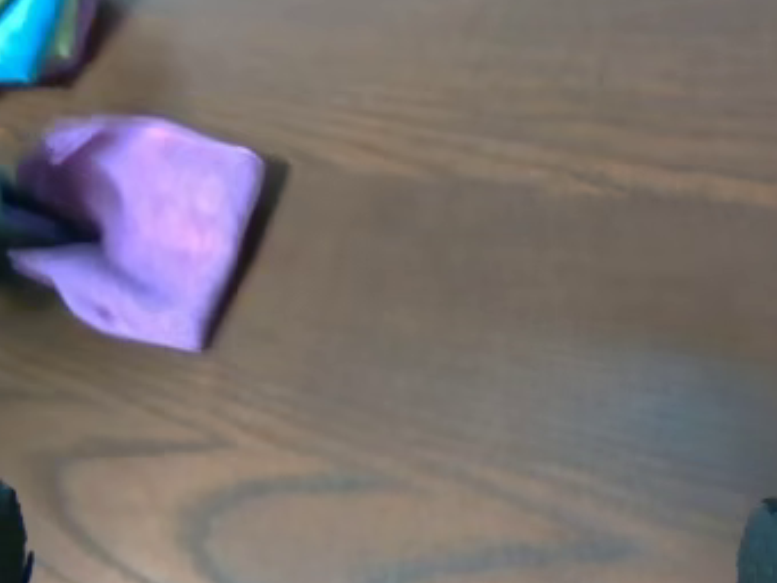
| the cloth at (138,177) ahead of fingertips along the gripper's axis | 35.2cm. |
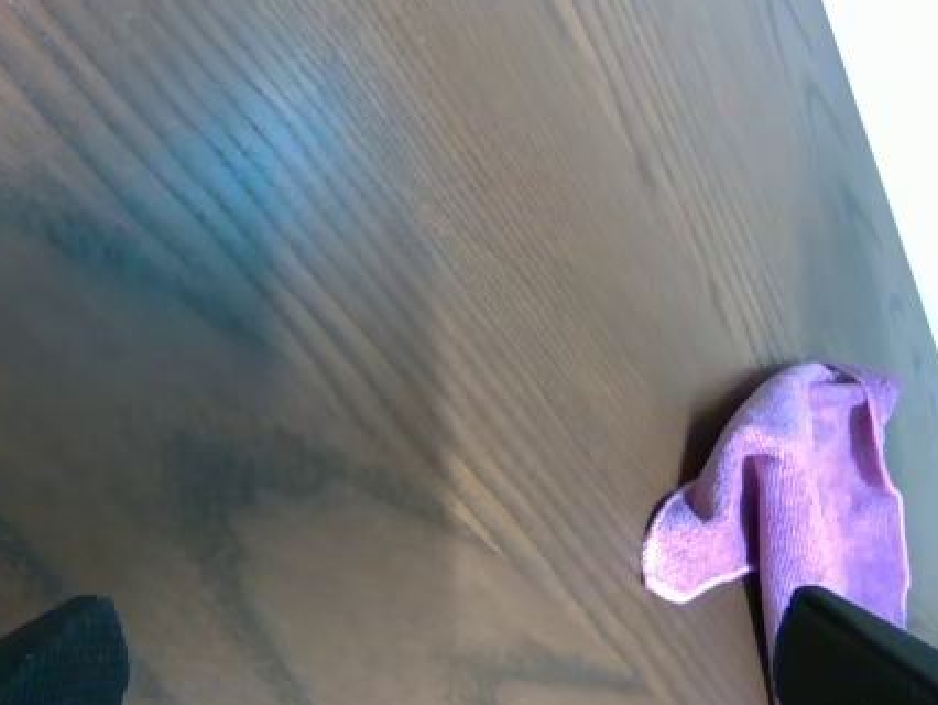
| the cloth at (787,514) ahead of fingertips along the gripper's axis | 21.1cm. |
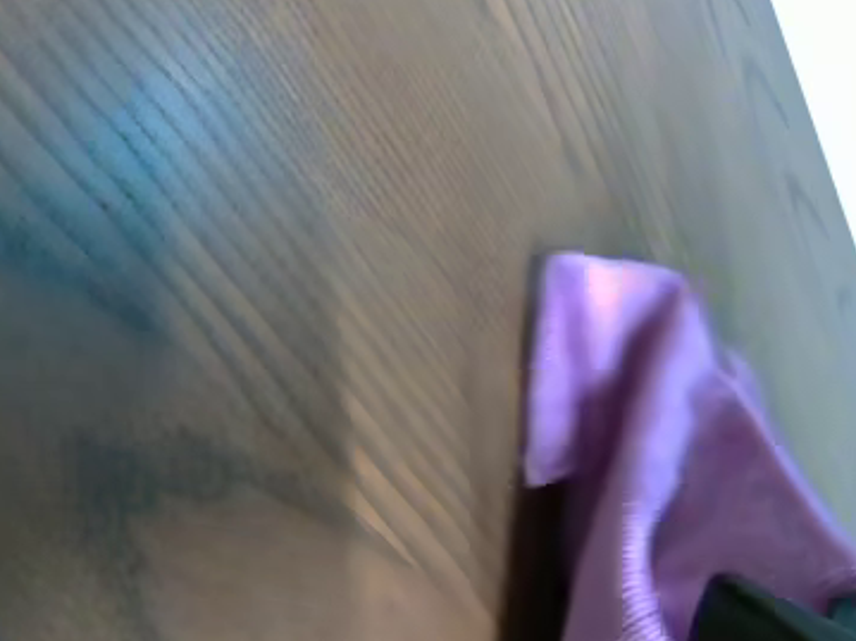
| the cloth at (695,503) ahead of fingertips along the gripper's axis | 14.9cm. |
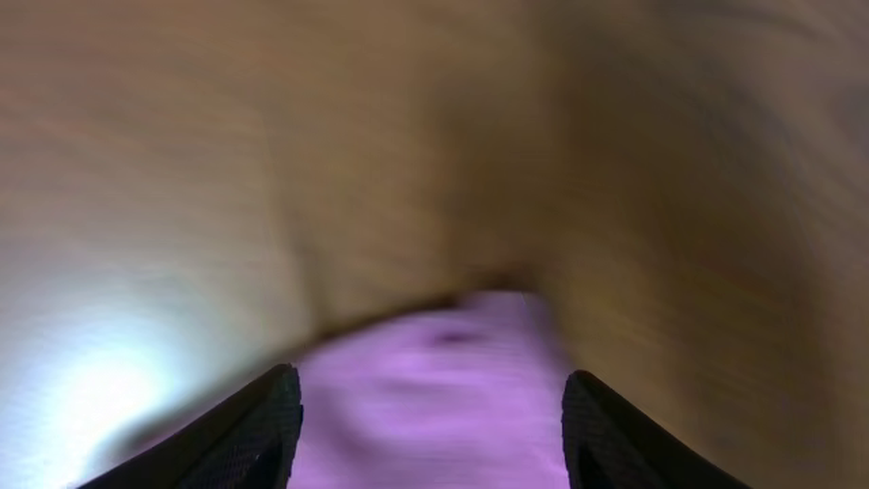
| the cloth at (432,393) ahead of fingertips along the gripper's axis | 9.3cm. |
